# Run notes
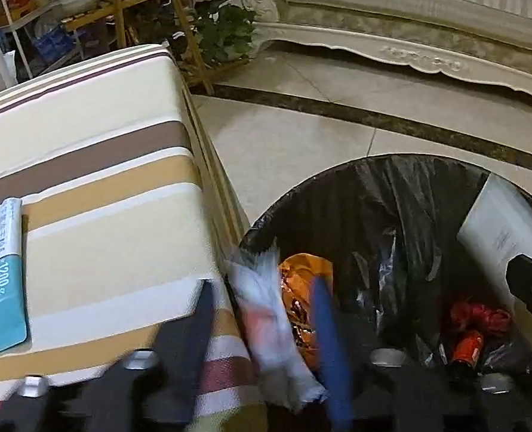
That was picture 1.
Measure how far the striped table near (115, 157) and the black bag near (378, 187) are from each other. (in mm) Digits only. 201
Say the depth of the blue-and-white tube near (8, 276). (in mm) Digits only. 145
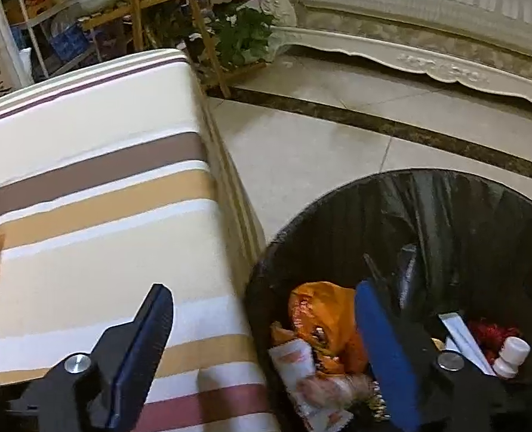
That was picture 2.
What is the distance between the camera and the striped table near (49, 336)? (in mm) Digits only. 135
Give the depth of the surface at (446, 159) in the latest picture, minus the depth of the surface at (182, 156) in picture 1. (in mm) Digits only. 880
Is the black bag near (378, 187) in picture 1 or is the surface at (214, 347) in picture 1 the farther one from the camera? black bag near (378, 187) in picture 1
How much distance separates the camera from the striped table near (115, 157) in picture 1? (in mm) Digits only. 207
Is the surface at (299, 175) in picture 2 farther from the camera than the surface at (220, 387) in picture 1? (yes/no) yes
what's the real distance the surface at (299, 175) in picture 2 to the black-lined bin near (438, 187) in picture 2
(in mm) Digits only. 813
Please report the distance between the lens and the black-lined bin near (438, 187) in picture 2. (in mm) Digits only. 277
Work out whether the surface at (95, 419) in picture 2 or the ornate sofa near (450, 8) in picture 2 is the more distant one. ornate sofa near (450, 8) in picture 2
